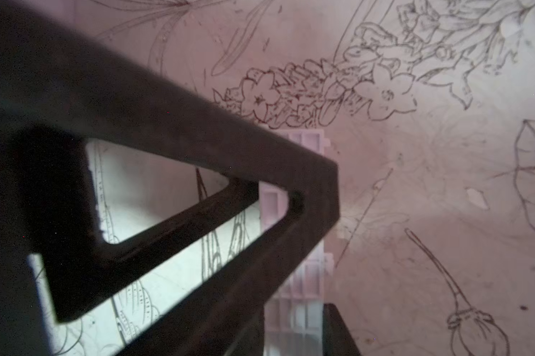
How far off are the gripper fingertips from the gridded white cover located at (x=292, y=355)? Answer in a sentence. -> The gridded white cover located at (x=292, y=355) lies roughly 1.6 cm from the fingertips.
